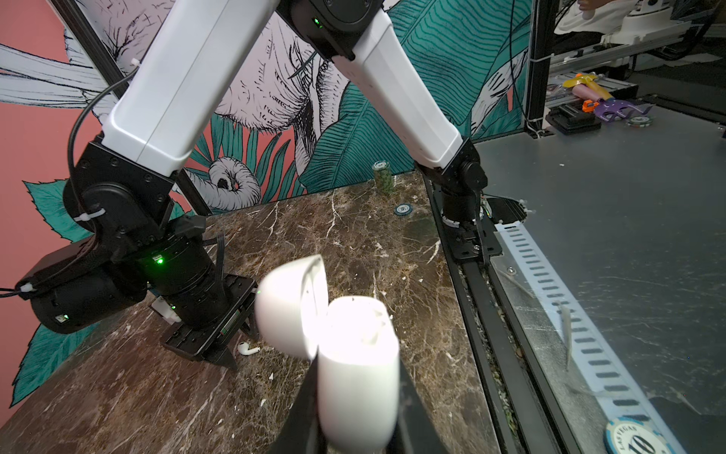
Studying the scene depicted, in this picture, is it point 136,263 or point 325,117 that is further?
point 325,117

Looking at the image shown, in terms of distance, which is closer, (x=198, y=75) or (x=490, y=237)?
(x=198, y=75)

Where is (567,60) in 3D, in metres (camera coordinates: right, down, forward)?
(0.759, -0.530, 0.908)

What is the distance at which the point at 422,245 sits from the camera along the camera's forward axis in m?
0.450

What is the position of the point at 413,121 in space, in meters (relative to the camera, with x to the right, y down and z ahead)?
(0.073, -0.114, 0.319)

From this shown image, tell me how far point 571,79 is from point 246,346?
1.065 metres

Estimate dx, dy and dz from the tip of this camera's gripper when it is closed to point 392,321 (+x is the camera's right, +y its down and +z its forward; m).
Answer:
(0.052, 0.081, 0.260)

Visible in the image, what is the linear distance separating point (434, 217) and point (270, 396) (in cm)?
37.9

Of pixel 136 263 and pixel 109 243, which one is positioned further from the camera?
pixel 136 263

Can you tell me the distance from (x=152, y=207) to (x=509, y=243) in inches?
17.89

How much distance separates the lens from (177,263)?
251mm

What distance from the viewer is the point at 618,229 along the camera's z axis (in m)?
0.364

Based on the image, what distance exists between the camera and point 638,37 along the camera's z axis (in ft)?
2.681

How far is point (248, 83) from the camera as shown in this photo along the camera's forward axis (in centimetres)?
66.5

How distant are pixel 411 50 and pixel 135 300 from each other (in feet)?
2.181

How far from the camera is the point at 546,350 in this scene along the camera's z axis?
0.276 metres

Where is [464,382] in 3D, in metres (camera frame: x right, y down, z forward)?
(0.118, 0.165, 0.276)

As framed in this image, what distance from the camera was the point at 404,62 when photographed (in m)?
0.280

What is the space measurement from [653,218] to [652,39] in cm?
86.1

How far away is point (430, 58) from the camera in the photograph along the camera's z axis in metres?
0.606

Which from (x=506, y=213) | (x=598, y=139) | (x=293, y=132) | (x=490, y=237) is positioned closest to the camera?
(x=490, y=237)

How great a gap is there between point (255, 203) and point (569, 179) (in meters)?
0.839

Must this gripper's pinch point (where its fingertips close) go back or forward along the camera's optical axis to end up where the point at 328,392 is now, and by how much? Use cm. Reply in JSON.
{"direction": "back", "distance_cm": 3.5}

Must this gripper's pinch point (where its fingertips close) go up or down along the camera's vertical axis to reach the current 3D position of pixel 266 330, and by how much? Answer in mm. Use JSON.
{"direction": "up", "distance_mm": 23}

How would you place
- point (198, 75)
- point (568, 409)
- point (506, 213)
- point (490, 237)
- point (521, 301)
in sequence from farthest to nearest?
point (506, 213), point (490, 237), point (521, 301), point (568, 409), point (198, 75)

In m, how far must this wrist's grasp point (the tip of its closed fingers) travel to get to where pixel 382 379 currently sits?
0.040

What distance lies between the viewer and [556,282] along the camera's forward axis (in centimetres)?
33.0
